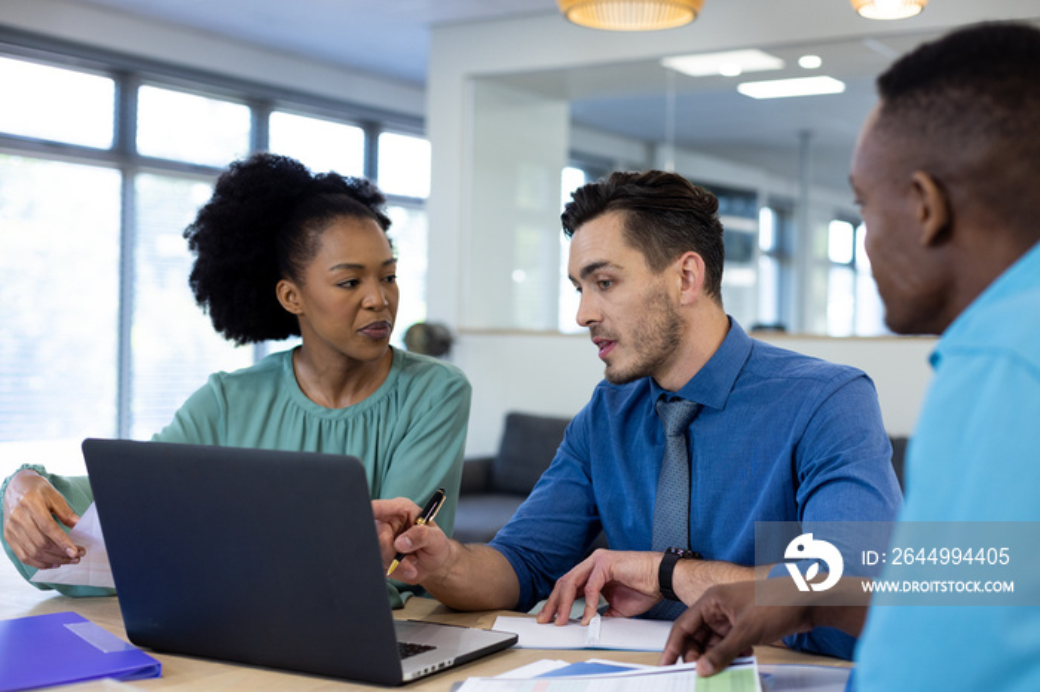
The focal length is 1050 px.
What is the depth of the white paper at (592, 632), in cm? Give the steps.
Edges: (493, 629), (670, 631)
Physical span: about 23.8 cm
Span in pixels = sqrt((670 - 493)^2 + (631 - 629)^2) = 177 px
Depth = focal length * physical span / span in pixels = 1050 * 23.8 / 177 = 141.2 cm
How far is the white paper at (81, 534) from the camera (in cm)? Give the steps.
Edges: (91, 503), (91, 587)
Physical span: about 12.8 cm
Span in pixels = 587 - 503 = 84 px
Depth = focal length * physical span / span in pixels = 1050 * 12.8 / 84 = 160.0 cm
